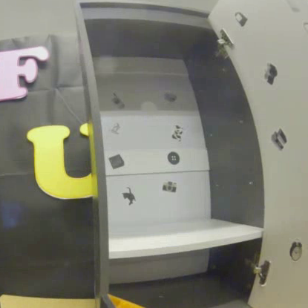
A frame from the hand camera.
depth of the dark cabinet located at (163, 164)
approximately 798 mm
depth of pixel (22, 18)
approximately 2097 mm
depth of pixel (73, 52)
approximately 1109 mm
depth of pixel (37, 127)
approximately 923 mm
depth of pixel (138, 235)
approximately 570 mm
